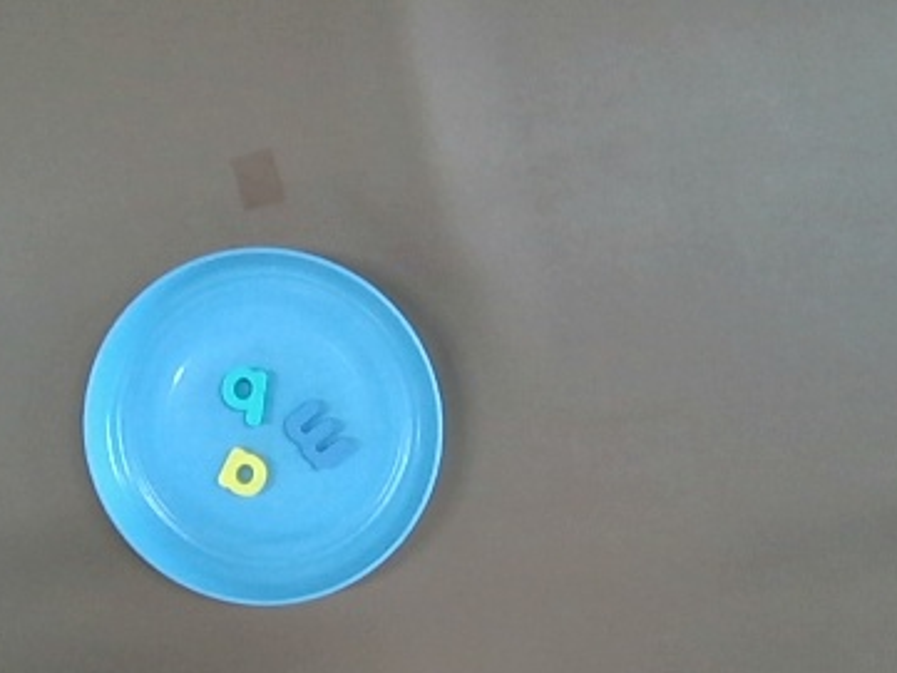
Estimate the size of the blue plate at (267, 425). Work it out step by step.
Actual size ≈ 19.6 cm
Edges: (85, 427), (441, 427)
Size in the image = 441 - 85 = 356 px
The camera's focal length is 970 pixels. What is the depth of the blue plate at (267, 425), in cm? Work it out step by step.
Distance = focal length · actual size / size in the image = 970 · 19.6 / 356 = 53.4 cm
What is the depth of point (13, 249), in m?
0.544
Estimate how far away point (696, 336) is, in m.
0.544
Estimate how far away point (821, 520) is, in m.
0.554
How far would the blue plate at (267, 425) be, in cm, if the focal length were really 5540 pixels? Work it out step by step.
Distance = focal length · actual size / size in the image = 5540 · 19.6 / 356 = 305.0 cm
